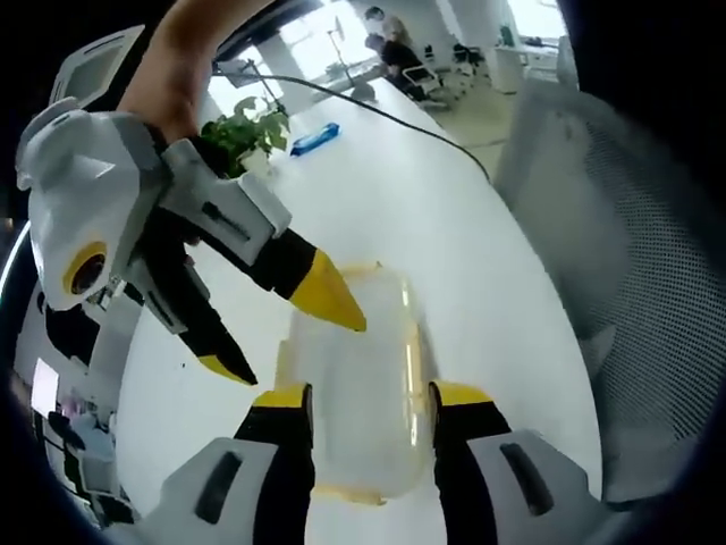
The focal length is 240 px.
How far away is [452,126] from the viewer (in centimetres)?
213.1

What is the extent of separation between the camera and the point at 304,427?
7.4 centimetres

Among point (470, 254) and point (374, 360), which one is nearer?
point (374, 360)

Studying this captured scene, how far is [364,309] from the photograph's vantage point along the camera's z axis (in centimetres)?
27.1

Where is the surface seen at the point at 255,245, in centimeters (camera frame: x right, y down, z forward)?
(-4.8, -1.1, 9.4)

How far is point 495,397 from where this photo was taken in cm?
16.5

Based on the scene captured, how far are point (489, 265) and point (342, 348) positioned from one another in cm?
18.6

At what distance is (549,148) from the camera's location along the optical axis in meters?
0.203

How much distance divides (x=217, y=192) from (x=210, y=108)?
19.412ft

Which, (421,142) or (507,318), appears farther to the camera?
(421,142)

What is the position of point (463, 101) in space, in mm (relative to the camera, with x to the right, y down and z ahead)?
(1290, -2347, 2520)

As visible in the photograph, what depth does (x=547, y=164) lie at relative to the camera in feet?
0.714

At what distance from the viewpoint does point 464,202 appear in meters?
0.310

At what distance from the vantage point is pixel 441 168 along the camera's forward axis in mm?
376

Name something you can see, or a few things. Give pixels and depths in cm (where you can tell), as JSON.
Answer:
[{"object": "clear plastic container", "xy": [356, 385]}, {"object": "potted green plant", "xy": [244, 131], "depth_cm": 53.0}, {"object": "white tabletop", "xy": [455, 227], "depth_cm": 29.0}, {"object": "black cable", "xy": [374, 109]}]

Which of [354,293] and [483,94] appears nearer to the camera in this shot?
[354,293]

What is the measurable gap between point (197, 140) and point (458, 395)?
161 millimetres

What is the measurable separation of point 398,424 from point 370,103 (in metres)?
1.082
